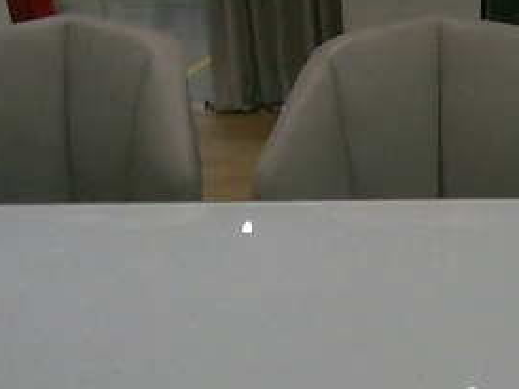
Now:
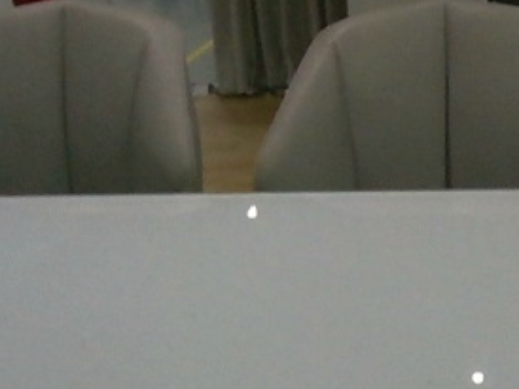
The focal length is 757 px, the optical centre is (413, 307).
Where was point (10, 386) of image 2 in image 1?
[15, 384]
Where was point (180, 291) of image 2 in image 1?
[181, 295]
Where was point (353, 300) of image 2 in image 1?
[348, 304]
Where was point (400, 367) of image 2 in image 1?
[394, 366]
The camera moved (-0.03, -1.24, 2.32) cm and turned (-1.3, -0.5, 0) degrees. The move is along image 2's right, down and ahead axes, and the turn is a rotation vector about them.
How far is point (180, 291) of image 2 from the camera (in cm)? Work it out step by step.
Match in image 1: (181, 295)
Lens distortion: small
Corrected for the turn = (181, 295) rotated by (1.3, 0.5, 0) degrees = (188, 278)
Shift in y = 278 - 291 = -13 px
Pixels from centre = 278 - 307 = -29 px
Depth = (focal length * move down - pixels from centre * move ahead) / shift = (757 * (-1.24) - (-29) * 2.32) / (-13) = (-938.68 - (-67.28)) / (-13) = -871.4 / (-13) = 67.0 cm
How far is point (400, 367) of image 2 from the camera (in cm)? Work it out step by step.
Match in image 1: (394, 366)
Lens distortion: small
Corrected for the turn = (394, 366) rotated by (1.3, 0.5, 0) degrees = (401, 349)
Shift in y = 349 - 367 = -18 px
Pixels from centre = 349 - 307 = 42 px
Depth = (focal length * move down - pixels from centre * move ahead) / shift = (757 * (-1.24) - 42 * 2.32) / (-18) = (-938.68 - 97.44) / (-18) = -1036.12 / (-18) = 57.6 cm
